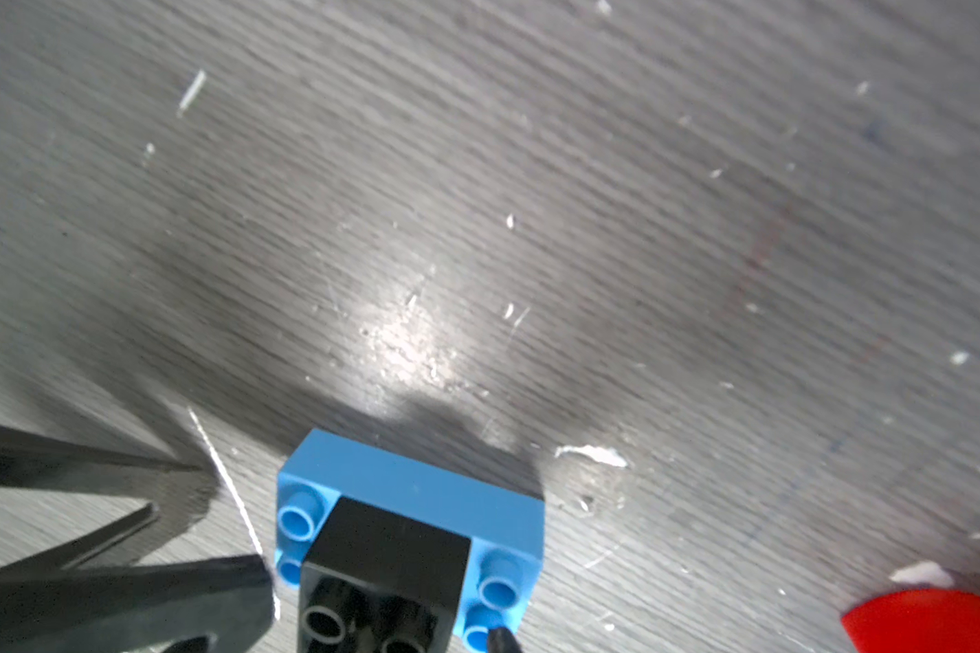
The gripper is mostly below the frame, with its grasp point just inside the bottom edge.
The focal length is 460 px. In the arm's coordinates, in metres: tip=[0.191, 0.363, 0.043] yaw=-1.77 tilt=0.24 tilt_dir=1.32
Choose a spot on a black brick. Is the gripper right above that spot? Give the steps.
Black brick: pixel (388, 561)
Where the gripper would land: (442, 648)
Gap right in the picture ≈ -0.012 m
Gap up in the picture ≈ 0.018 m
Picture right, in the arm's axes = (cos(yaw), sin(yaw)) = (cos(-1.77), sin(-1.77)) = (-0.198, -0.980)
Picture up, in the arm's axes = (-sin(yaw), cos(yaw)) = (0.980, -0.198)
Move = gap right × picture right + gap up × picture up = -0.012 × (-0.198, -0.980) + 0.018 × (0.980, -0.198) = (0.020, 0.008) m
Target = tip + move = (0.191, 0.363) + (0.020, 0.008) = (0.211, 0.371) m
Distance to move = √(0.020² + 0.008²) = 0.022 m
Lined up (within 0.02 m)? 0.022 ≥ 0.02, so no
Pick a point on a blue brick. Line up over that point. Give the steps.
Blue brick: pixel (411, 493)
Where the gripper would land: (442, 648)
Gap right in the picture ≈ -0.012 m
Gap up in the picture ≈ 0.019 m
Picture right, in the arm's axes = (cos(yaw), sin(yaw)) = (cos(-1.77), sin(-1.77)) = (-0.198, -0.980)
Picture up, in the arm's axes = (-sin(yaw), cos(yaw)) = (0.980, -0.198)
Move = gap right × picture right + gap up × picture up = -0.012 × (-0.198, -0.980) + 0.019 × (0.980, -0.198) = (0.021, 0.008) m
Target = tip + move = (0.191, 0.363) + (0.021, 0.008) = (0.212, 0.371) m
Distance to move = √(0.021² + 0.008²) = 0.022 m
Lined up before the move (within 0.02 m)? 0.022 ≥ 0.02, so no
